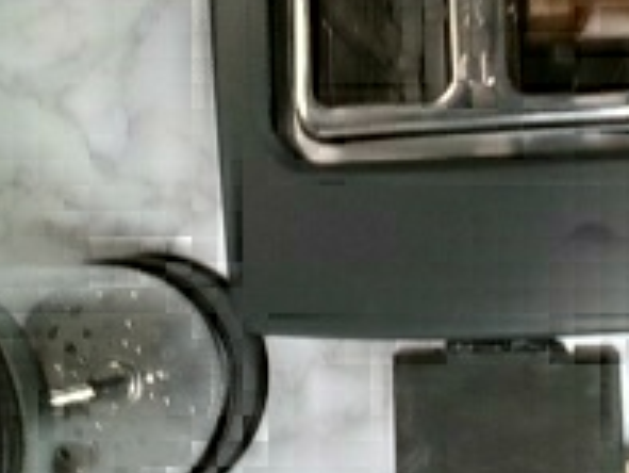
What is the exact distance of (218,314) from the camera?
40.8 centimetres

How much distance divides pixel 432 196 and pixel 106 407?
0.134m

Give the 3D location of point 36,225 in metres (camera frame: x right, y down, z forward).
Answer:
(-0.125, -0.006, 0.463)

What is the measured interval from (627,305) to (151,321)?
0.192 metres

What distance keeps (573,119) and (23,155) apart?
0.307 metres

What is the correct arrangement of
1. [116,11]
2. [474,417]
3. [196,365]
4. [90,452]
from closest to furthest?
[474,417]
[90,452]
[196,365]
[116,11]

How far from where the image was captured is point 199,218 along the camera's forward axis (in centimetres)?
44.4

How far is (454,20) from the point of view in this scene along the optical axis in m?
0.233

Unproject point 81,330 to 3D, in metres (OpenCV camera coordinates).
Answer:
(-0.069, 0.028, 0.309)

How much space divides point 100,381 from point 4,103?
20.5cm

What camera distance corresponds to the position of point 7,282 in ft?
0.962

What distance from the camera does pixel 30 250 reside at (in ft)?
1.522

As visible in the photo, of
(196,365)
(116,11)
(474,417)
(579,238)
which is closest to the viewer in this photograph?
(579,238)

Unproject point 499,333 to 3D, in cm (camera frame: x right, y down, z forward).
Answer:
(4.4, 2.3, 23.1)

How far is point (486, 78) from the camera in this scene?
0.761ft

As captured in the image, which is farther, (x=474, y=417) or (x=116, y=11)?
(x=116, y=11)

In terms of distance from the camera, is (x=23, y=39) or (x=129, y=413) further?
(x=23, y=39)

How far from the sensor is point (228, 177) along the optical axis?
248mm

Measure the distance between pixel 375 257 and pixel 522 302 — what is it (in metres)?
0.037

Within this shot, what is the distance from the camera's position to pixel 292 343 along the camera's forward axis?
0.431 m

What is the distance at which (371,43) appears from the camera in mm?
298

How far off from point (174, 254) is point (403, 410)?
202 millimetres
